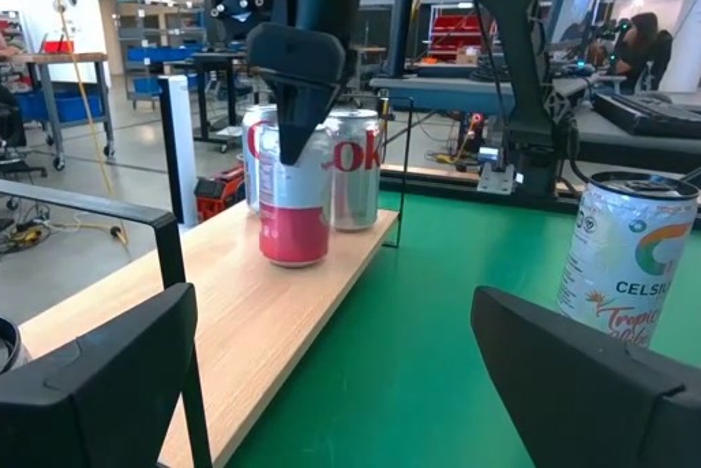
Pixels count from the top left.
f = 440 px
Question: What's the forward offset of the shelf board @ 265,303 from the fingertips along the tool axis? I need it in centimeters.
Answer: 21.6 cm.

Question: In order to align with the white can @ 626,258, should the arm translate left or right?
Answer: Right.

Question: End effector frame, image vertical: up or down toward the shelf board @ 265,303?
Answer: Down.

Question: If the gripper moves 30 cm in the direction it points, is it still short of the white can @ 626,258, or not? (yes/no)
Answer: No.

Question: Is the shelf board @ 265,303 leftwards compared to the claw? (yes/no)
Answer: Yes.

